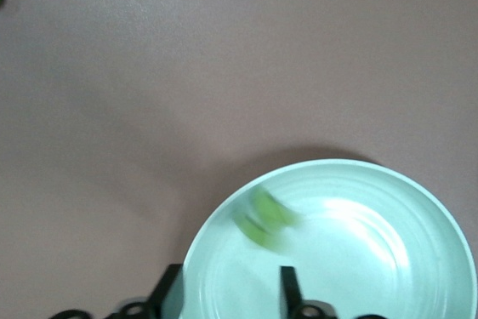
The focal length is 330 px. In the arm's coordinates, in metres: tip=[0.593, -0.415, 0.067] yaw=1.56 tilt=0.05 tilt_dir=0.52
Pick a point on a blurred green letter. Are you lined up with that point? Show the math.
Blurred green letter: at (264, 214)
Spot straight below the gripper: (234, 246)
Offset right in the image ~ 0.021 m
Offset up in the image ~ 0.021 m
Image right, in the arm's axes = (cos(yaw), sin(yaw)) = (cos(1.56), sin(1.56)) = (0.011, 1.000)
Image up, in the arm's axes = (-sin(yaw), cos(yaw)) = (-1.000, 0.011)
Move = offset right * image right + offset up * image up = 0.021 * (0.011, 1.000) + 0.021 * (-1.000, 0.011) = (-0.021, 0.021) m
Goal = tip + move = (0.593, -0.415) + (-0.021, 0.021) = (0.572, -0.394) m
Distance to move = sqrt((-0.021)**2 + 0.021**2) = 0.030 m
Lined up (within 0.02 m)? 0.030 >= 0.02, so no
